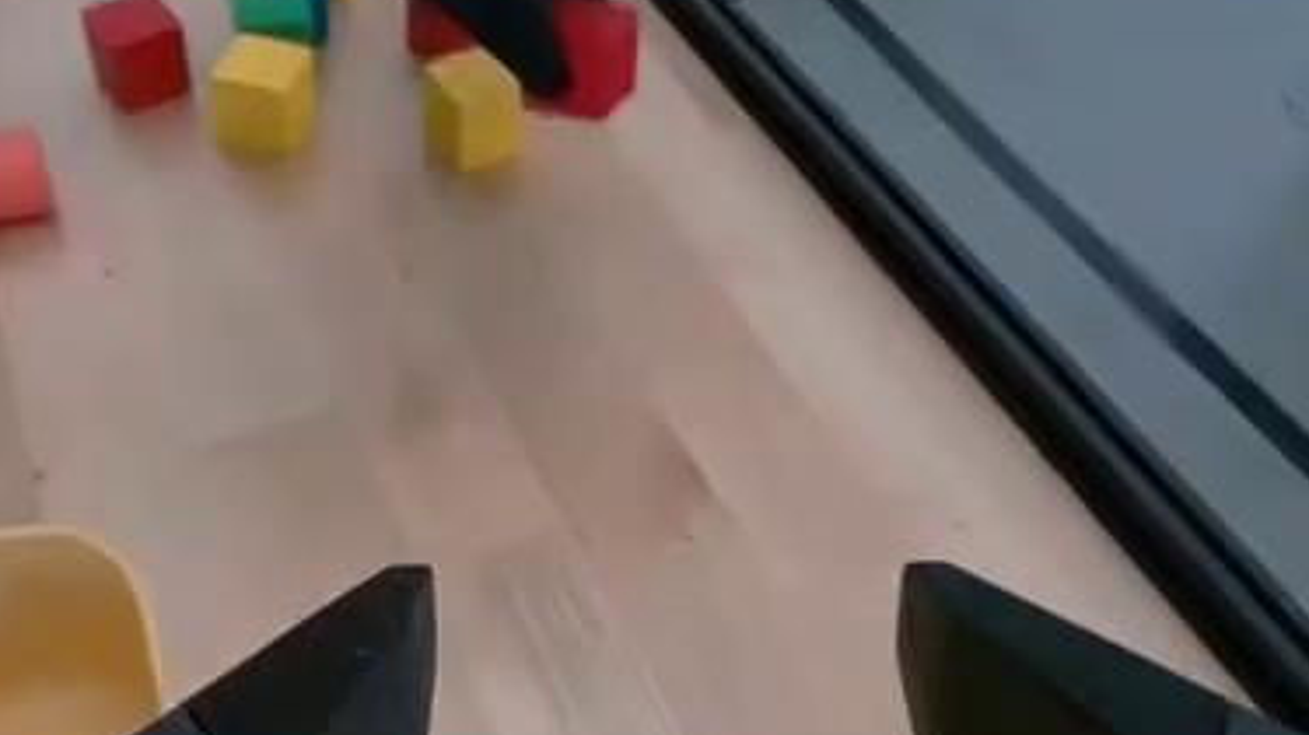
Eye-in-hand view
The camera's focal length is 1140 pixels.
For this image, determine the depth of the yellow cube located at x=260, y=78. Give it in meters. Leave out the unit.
0.412
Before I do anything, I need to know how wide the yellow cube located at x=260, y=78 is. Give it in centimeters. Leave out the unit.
3.7
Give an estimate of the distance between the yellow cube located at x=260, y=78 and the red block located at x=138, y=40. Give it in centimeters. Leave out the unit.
5.0
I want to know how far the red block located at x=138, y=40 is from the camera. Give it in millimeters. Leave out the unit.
418
